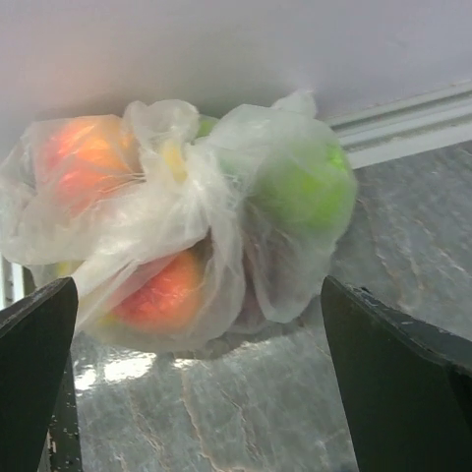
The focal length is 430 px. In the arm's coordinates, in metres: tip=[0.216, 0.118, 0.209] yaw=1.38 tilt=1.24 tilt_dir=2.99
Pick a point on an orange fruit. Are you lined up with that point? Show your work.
Orange fruit: at (160, 309)
Where the gripper would land if it went straight down: (232, 348)
Gap right in the image ≈ -0.038 m
Gap up in the image ≈ 0.015 m
Image right, in the arm's axes = (cos(yaw), sin(yaw)) = (cos(1.38), sin(1.38)) = (0.190, 0.982)
Image up, in the arm's axes = (-sin(yaw), cos(yaw)) = (-0.982, 0.190)
Move = gap right × image right + gap up × image up = -0.038 × (0.190, 0.982) + 0.015 × (-0.982, 0.190) = (-0.022, -0.034) m
Target = tip + move = (0.216, 0.118) + (-0.022, -0.034) = (0.194, 0.084) m
Distance to move = √((-0.022)² + (-0.034)²) = 0.040 m
Lined up (within 0.02 m)? 0.040 ≥ 0.02, so no
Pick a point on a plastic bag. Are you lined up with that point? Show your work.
Plastic bag: at (154, 210)
Where the gripper would land if it went straight down: (232, 348)
Gap right in the image ≈ -0.034 m
Gap up in the image ≈ 0.063 m
Image right, in the arm's axes = (cos(yaw), sin(yaw)) = (cos(1.38), sin(1.38)) = (0.190, 0.982)
Image up, in the arm's axes = (-sin(yaw), cos(yaw)) = (-0.982, 0.190)
Move = gap right × image right + gap up × image up = -0.034 × (0.190, 0.982) + 0.063 × (-0.982, 0.190) = (-0.068, -0.021) m
Target = tip + move = (0.216, 0.118) + (-0.068, -0.021) = (0.148, 0.097) m
Distance to move = √((-0.068)² + (-0.021)²) = 0.071 m
Lined up (within 0.02 m)? 0.071 ≥ 0.02, so no
